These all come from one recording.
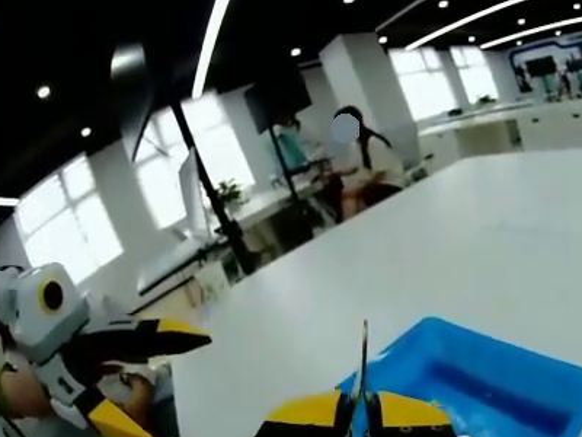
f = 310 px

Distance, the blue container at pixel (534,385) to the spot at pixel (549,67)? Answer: 565 cm.
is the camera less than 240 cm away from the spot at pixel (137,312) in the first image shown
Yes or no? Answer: No.
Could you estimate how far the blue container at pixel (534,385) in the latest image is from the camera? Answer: 14 cm.
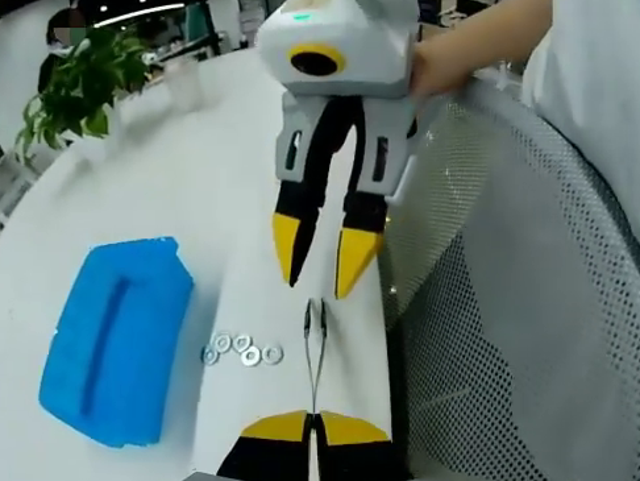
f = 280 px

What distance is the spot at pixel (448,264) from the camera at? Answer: 23 cm.
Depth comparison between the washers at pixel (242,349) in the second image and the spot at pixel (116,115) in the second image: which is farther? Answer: The spot at pixel (116,115) in the second image.
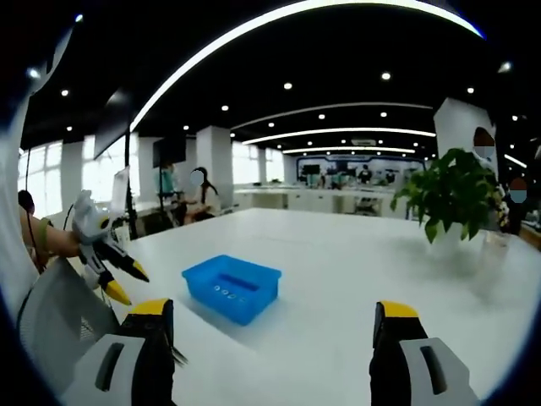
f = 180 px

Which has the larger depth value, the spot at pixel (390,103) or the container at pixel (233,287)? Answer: The spot at pixel (390,103).
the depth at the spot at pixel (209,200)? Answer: 221 cm.
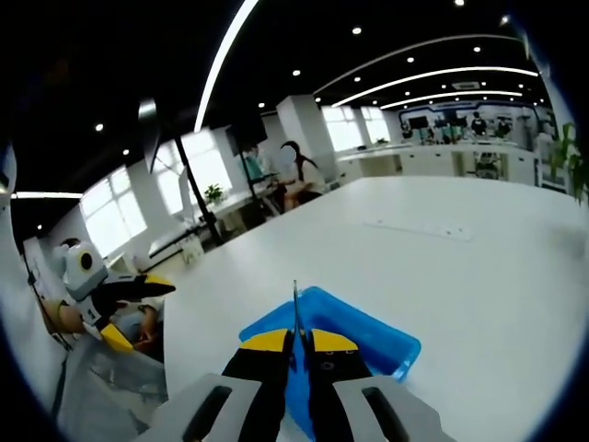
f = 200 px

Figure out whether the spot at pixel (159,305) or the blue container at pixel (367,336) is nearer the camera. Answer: The blue container at pixel (367,336).
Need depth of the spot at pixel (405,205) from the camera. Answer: 54 cm.
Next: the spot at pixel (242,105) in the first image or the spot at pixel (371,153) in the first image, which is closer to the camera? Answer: The spot at pixel (371,153) in the first image.
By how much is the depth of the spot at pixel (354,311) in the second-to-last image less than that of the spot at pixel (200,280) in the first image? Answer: 40 cm.
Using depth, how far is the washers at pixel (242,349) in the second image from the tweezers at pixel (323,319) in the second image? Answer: 7 cm.
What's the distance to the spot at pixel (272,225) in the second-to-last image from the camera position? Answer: 88 cm.
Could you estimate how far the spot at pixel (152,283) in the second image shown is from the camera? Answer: 24 cm.
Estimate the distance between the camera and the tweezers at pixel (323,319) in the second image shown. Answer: 21 cm.
